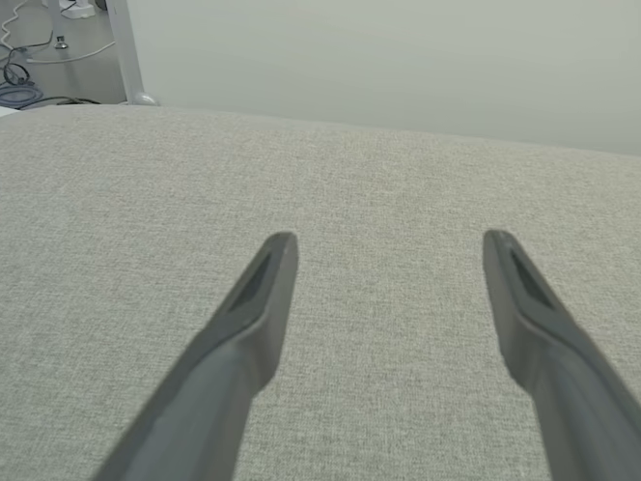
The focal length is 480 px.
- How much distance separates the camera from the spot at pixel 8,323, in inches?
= 9.9
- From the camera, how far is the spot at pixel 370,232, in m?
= 0.302
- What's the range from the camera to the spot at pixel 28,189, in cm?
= 33.7
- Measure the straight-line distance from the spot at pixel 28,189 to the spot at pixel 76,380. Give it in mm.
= 171
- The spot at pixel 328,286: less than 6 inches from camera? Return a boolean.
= False
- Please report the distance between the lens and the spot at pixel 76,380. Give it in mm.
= 227
